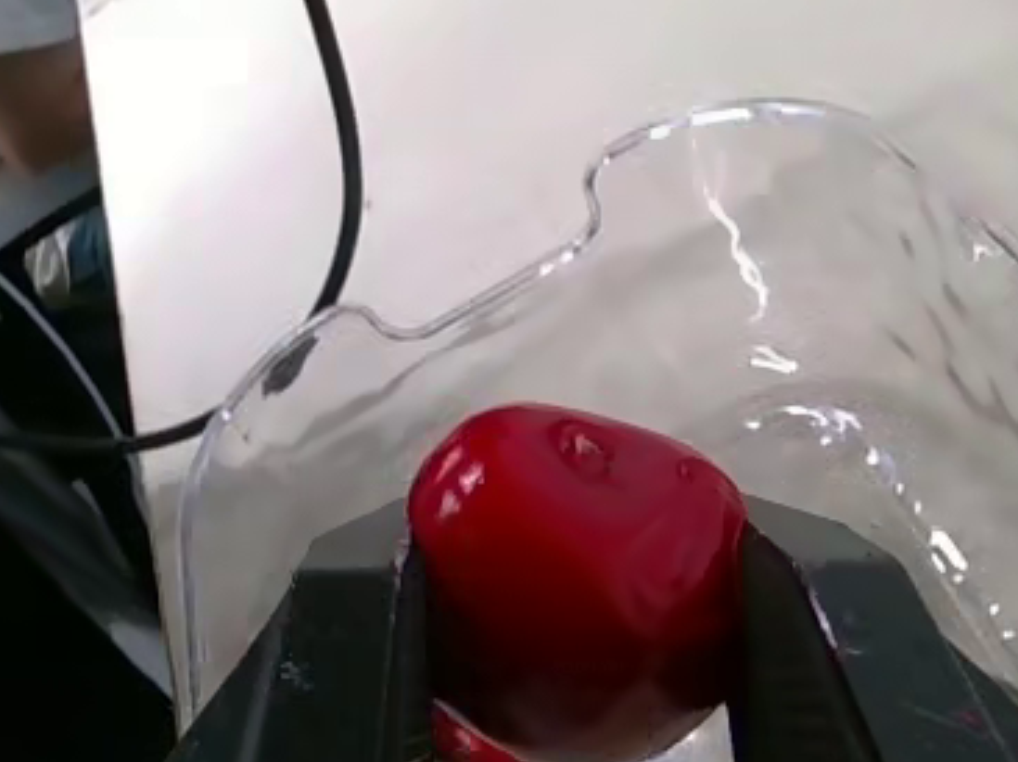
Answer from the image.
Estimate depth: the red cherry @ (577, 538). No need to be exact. Approximately 0.08 meters.
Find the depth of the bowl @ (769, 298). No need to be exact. Approximately 0.27 meters.
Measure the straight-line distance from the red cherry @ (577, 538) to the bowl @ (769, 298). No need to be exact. Approximately 0.21 meters.
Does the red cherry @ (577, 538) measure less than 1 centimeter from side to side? No.
